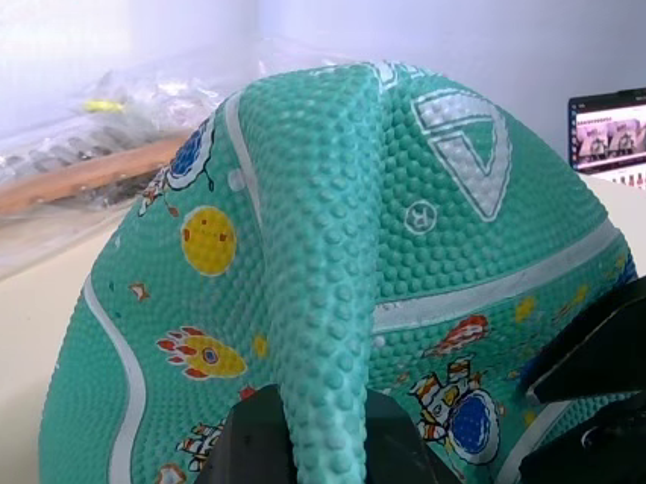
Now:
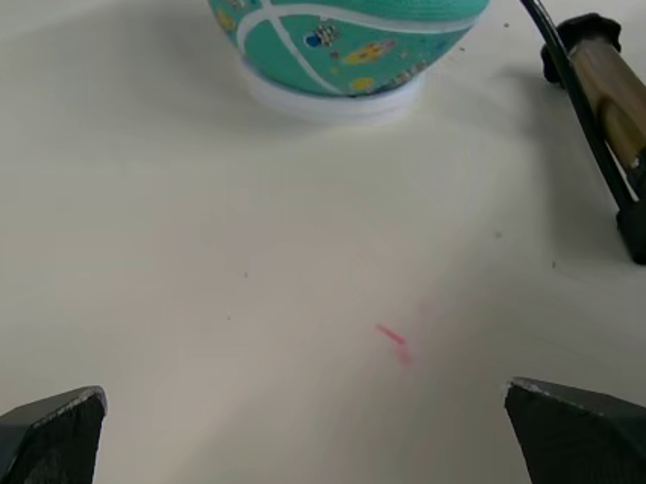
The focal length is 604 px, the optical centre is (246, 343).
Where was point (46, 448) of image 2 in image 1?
on the gripper
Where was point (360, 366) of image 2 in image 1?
out of view
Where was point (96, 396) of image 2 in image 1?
on the gripper
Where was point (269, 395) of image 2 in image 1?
out of view
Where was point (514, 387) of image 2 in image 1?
on the gripper
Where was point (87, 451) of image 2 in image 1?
on the gripper
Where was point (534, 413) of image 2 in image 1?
on the gripper
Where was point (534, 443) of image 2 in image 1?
on the gripper
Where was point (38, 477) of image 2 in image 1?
on the gripper
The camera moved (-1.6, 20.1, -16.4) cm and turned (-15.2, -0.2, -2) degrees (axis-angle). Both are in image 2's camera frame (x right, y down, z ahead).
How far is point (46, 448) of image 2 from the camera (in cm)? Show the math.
Match in image 1: it moves with the camera, so can't triangulate
Depth by eye ≈ 7.6 cm
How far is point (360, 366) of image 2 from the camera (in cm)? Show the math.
Match in image 1: out of view, so can't triangulate
Depth by eye ≈ 21.7 cm
